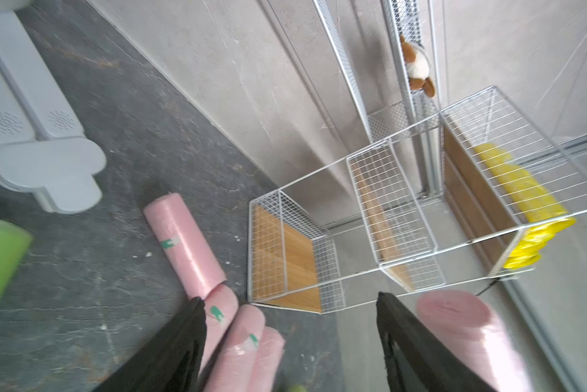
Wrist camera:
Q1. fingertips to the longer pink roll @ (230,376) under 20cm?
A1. no

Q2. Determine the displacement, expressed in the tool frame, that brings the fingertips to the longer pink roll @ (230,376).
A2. left: 7.6cm, down: 23.1cm, forward: 8.2cm

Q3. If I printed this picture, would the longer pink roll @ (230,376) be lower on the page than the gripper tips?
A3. yes

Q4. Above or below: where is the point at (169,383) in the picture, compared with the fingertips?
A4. below

